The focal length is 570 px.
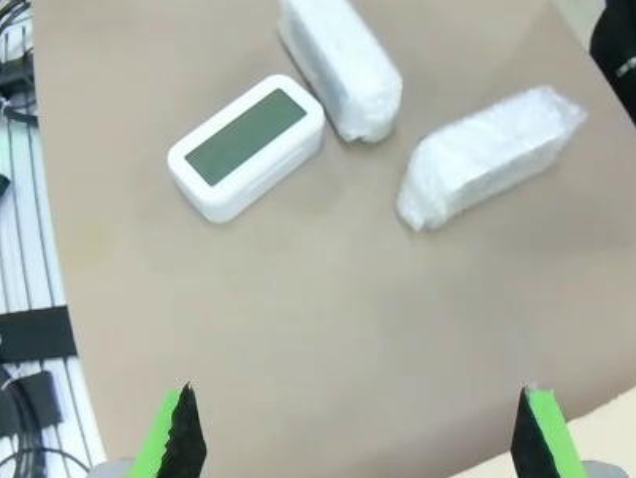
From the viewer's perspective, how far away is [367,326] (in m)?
0.472

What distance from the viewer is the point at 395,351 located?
465mm

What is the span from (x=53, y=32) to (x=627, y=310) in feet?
2.197

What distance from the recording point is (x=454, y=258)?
0.496 m

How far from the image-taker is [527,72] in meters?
0.573

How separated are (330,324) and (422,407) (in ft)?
0.334

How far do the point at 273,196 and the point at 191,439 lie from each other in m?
0.387

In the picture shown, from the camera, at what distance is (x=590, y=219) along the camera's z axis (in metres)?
0.513

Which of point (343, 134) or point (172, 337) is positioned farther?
point (343, 134)

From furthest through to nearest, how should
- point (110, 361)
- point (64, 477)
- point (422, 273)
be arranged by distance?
point (64, 477)
point (422, 273)
point (110, 361)

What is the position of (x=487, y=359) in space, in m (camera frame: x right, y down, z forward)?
(0.142, 0.102, 0.464)

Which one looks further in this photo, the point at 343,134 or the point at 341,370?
the point at 343,134

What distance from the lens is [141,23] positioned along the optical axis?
586mm

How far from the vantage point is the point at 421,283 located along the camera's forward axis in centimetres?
48.6

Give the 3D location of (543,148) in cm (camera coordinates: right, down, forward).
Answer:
(19.2, -7.7, 46.3)

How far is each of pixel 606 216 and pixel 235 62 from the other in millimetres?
402

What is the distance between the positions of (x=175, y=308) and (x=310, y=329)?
11.5 cm

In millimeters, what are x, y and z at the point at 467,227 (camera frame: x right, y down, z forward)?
(134, -10, 506)

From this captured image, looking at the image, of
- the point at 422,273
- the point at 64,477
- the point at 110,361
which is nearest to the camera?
the point at 110,361

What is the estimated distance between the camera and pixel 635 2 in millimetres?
599

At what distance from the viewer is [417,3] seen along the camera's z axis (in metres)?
0.603

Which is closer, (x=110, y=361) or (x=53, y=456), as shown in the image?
(x=110, y=361)

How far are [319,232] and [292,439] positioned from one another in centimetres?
17.7
